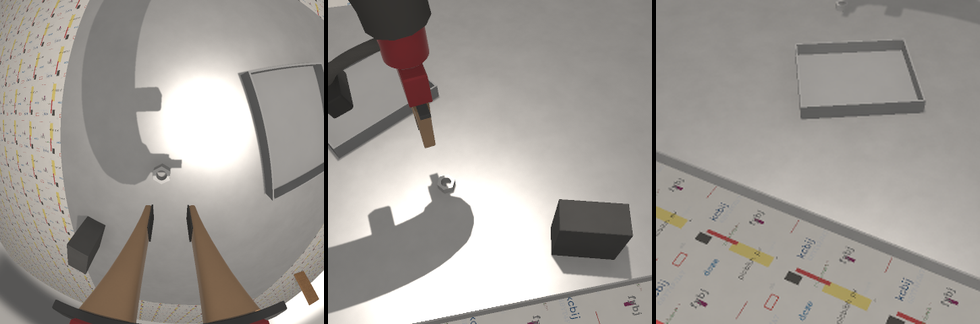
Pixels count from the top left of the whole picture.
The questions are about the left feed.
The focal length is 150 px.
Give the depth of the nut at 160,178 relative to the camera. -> Around 23.9 cm
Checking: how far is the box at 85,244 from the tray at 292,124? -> Around 43.0 cm
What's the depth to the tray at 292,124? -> Around 19.1 cm
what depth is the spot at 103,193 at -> Around 26.8 cm
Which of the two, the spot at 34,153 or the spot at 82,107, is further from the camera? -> The spot at 34,153
